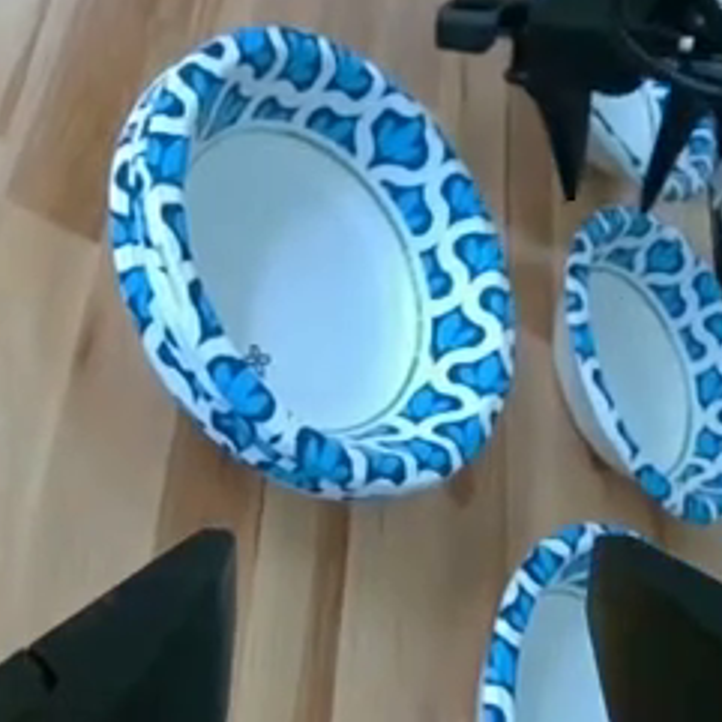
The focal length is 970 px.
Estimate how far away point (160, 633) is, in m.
0.078
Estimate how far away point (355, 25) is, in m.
0.505
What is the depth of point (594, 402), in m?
0.479
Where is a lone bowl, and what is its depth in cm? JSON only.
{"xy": [310, 271], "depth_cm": 42.0}
